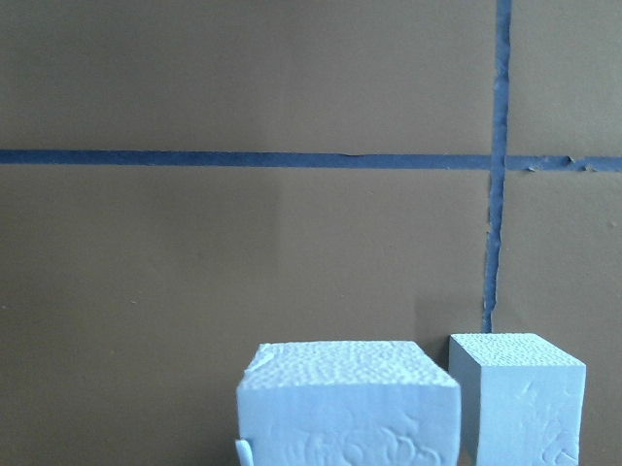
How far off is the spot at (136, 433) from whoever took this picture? 320 millimeters
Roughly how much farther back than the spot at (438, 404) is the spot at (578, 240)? 151 millimeters
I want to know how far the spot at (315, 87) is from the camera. 299 millimeters
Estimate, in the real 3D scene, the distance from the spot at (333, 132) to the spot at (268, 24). 82 millimeters
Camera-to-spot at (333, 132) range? 301 millimeters
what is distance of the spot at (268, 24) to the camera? 296 millimeters
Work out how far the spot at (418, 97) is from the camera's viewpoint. 299 millimeters
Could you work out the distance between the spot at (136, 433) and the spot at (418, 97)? 303 millimeters
